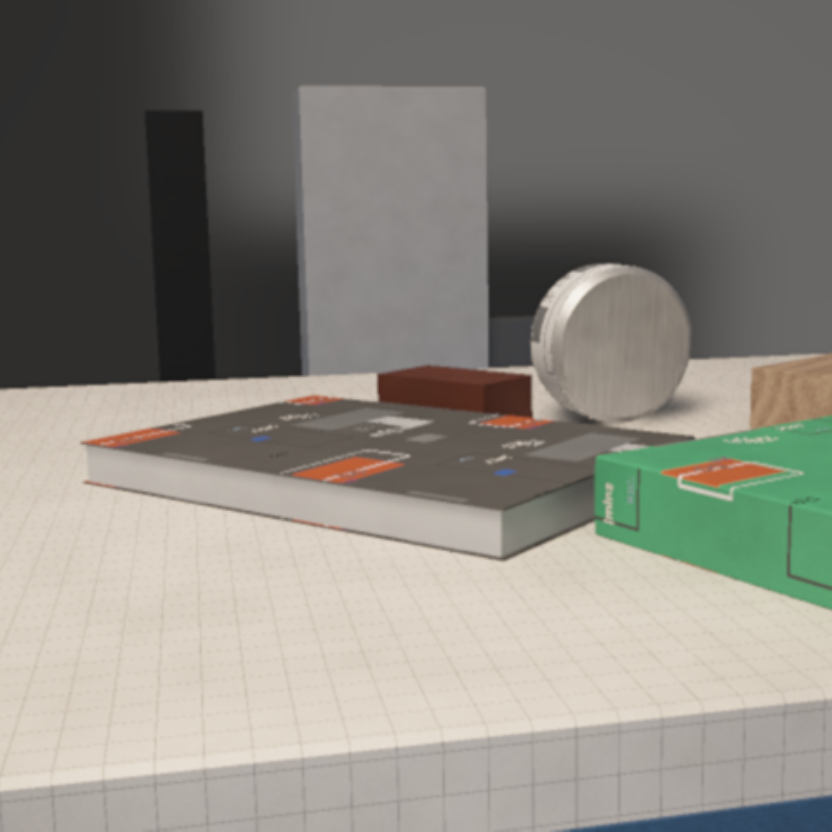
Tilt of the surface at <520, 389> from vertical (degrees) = 0
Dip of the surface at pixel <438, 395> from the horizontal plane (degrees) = 90
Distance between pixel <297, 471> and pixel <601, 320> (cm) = 23.5
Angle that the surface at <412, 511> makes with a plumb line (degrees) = 0
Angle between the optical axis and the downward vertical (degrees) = 80
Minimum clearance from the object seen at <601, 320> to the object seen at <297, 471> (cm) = 6.7
